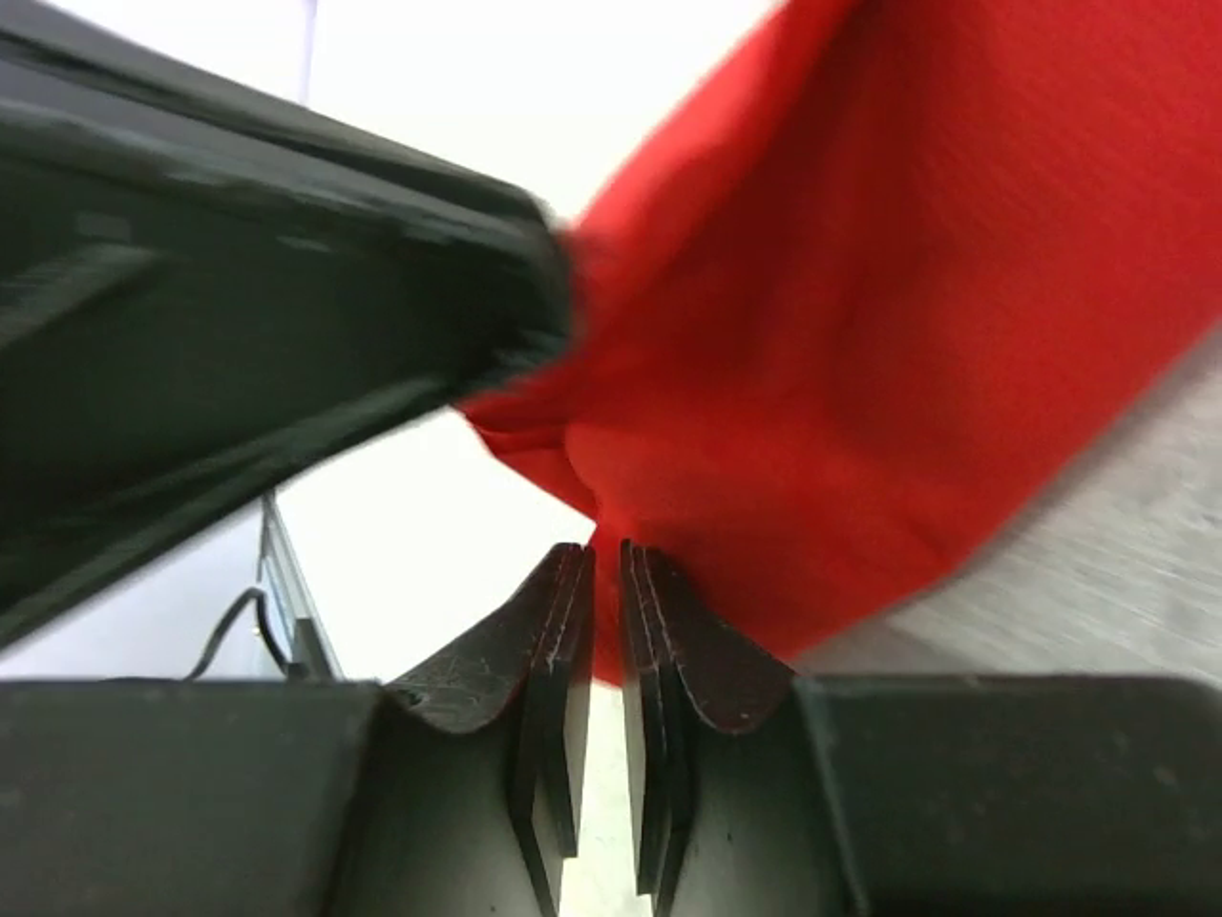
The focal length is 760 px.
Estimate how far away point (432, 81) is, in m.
0.333
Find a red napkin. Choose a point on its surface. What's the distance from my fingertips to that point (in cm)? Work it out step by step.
Where the fingertips would meet: pixel (592, 550), depth ≈ 14.9 cm
Red napkin: pixel (909, 249), depth ≈ 10.6 cm
Ahead = object depth − fingertip depth = 10.6 − 14.9 = -4.3 cm
Right of the fingertips ≈ 4.6 cm
Down from the fingertips ≈ -4.8 cm
Total distance = √(ahead² + right² + down²) = √((-4.3)² + 4.6² + (-4.8)²) = 7.9 cm
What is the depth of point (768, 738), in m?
0.041
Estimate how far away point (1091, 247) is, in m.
0.089
